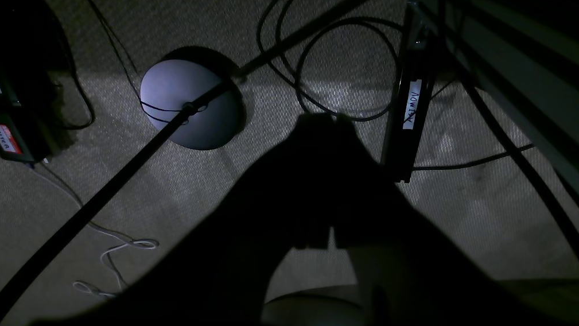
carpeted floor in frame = True.
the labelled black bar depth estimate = 69.6 centimetres.
